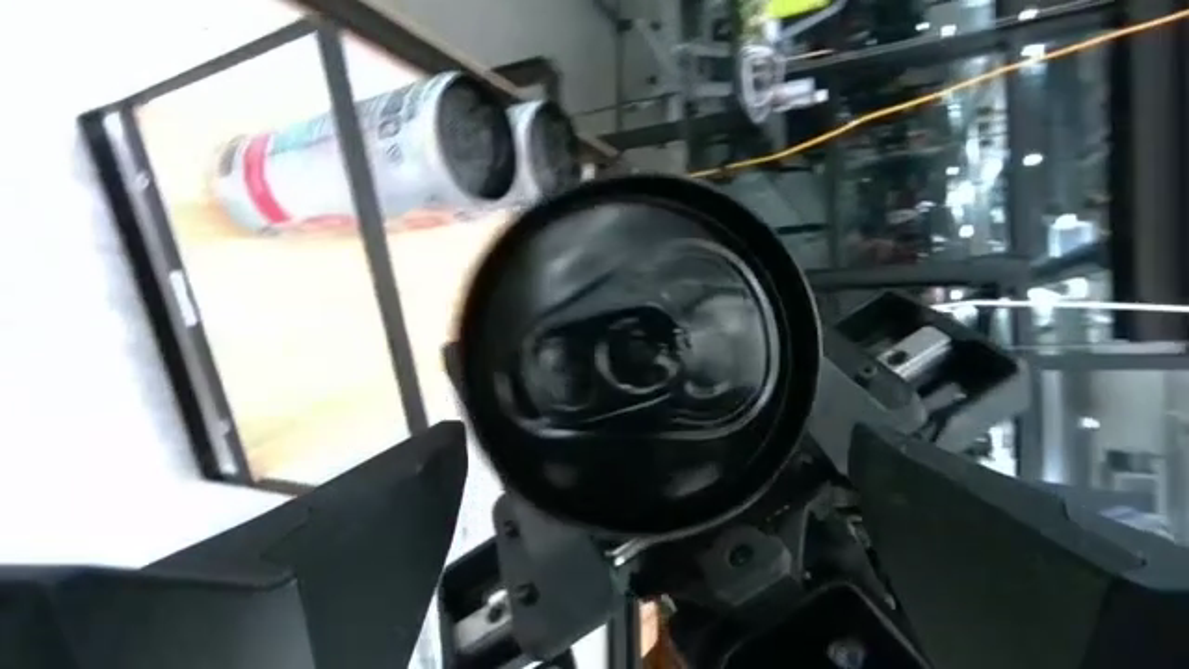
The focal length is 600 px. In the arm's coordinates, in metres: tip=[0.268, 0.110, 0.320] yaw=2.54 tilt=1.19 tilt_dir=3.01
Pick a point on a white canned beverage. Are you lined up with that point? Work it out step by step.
White canned beverage: at (435, 127)
Where the gripper would land if lowered straight down: left of the picture
Error right in the picture: about 0.080 m
Error up in the picture: about 0.117 m
Picture right, in the arm's axes = (cos(yaw), sin(yaw)) = (cos(2.54), sin(2.54)) = (-0.824, 0.566)
Picture up, in the arm's axes = (-sin(yaw), cos(yaw)) = (-0.566, -0.824)
Move = error right * picture right + error up * picture up = 0.080 * (-0.824, 0.566) + 0.117 * (-0.566, -0.824) = (-0.132, -0.051) m
Goal = tip + move = (0.268, 0.110) + (-0.132, -0.051) = (0.136, 0.059) m
Distance to move = sqrt((-0.132)^2 + (-0.051)^2) = 0.142 m
Lined up (within 0.02 m)? 0.142 >= 0.02, so no
